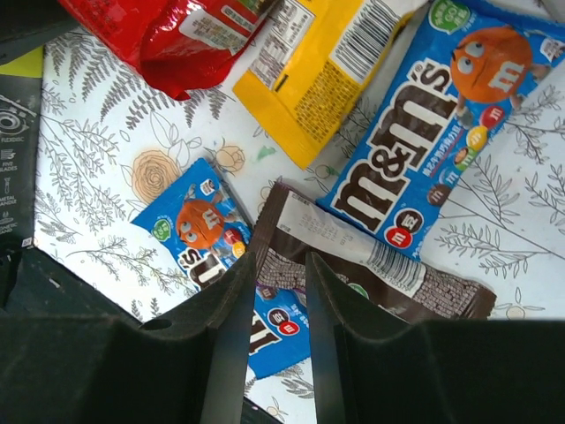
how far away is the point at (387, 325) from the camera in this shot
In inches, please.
Close to 2.9 inches.
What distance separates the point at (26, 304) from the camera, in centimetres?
31.2 centimetres from the camera.
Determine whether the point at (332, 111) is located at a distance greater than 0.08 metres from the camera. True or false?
true
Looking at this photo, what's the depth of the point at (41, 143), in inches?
Maybe 9.9 inches.
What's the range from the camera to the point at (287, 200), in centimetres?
The point at (287, 200) sits about 19.7 centimetres away.
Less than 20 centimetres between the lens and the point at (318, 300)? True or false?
true
